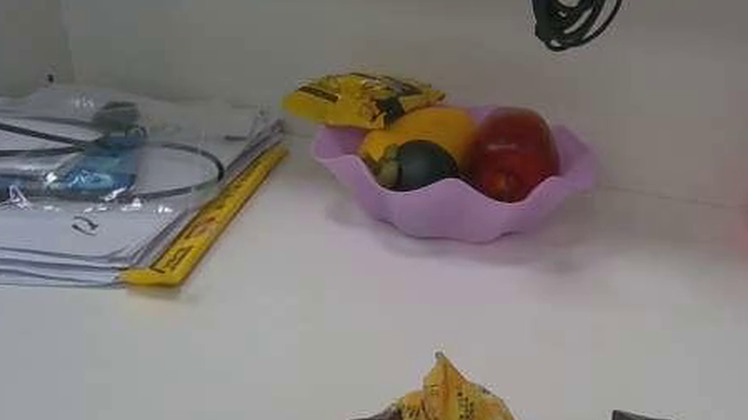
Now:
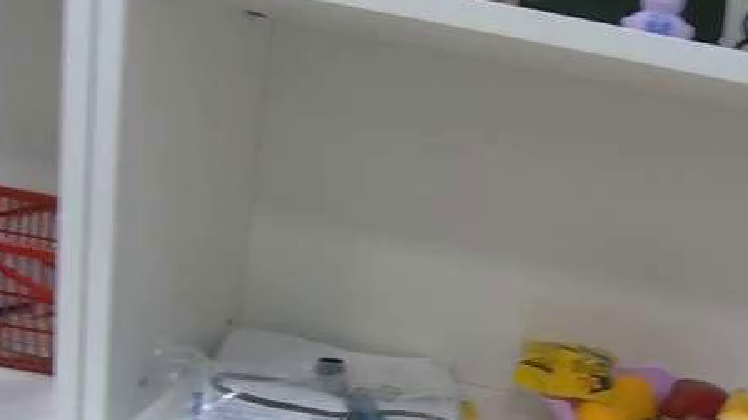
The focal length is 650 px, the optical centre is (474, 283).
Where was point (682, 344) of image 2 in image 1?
[525, 75]
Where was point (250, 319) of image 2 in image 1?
[88, 79]
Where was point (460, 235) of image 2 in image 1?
out of view
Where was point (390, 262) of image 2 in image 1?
[200, 1]
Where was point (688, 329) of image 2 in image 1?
[530, 56]
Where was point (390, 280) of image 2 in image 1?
[205, 23]
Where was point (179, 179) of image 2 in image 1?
out of view
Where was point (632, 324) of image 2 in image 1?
[465, 54]
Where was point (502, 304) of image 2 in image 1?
[321, 40]
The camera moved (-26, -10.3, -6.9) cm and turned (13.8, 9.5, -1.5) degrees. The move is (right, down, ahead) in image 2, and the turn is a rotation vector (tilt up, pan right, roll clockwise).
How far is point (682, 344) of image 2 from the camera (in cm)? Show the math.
Same point in image 1: (525, 75)
Lens distortion: small
With the camera's turn undone = (525, 75) rotated by (-13.8, -9.5, 1.5) degrees = (420, 238)
Parallax in x = 420 - 682 = -262 px
Pixels from centre = 420 - 474 = -54 px
Depth = (focal length * move right - pixels from centre * move ahead) / parallax = (650 * (-26) - (-54) * (-6.9)) / (-262) = (-16900 - 372.6) / (-262) = -17272.6 / (-262) = 65.9 cm
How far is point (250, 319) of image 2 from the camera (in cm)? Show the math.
Same point in image 1: (88, 79)
Lens distortion: small
With the camera's turn undone = (88, 79) rotated by (-13.8, -9.5, 1.5) degrees = (-46, 216)
Parallax in x = -46 - 250 = -296 px
Pixels from centre = -46 - 474 = -520 px
Depth = (focal length * move right - pixels from centre * move ahead) / parallax = (650 * (-26) - (-520) * (-6.9)) / (-296) = (-16900 - 3588) / (-296) = -20488 / (-296) = 69.2 cm
